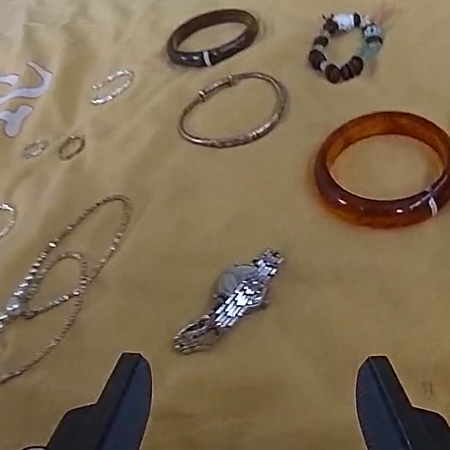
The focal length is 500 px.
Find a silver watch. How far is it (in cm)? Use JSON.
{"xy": [231, 303], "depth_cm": 21.2}
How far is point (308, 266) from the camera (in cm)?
21.6
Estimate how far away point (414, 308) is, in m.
0.189
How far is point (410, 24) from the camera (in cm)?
31.9
